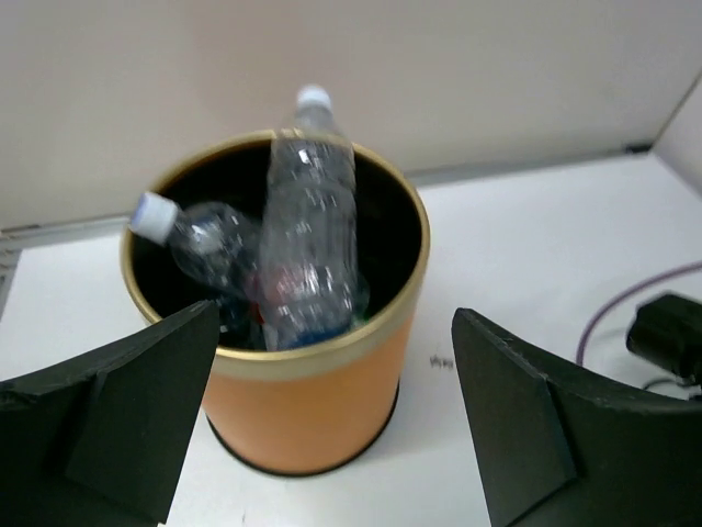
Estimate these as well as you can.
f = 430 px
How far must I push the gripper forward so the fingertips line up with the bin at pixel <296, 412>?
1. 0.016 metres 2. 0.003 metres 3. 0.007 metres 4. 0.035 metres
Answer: 4
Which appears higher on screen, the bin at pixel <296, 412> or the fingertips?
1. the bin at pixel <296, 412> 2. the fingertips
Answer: 2
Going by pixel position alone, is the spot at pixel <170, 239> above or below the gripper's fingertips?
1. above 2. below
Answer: 1
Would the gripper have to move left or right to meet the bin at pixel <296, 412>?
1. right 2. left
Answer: 2
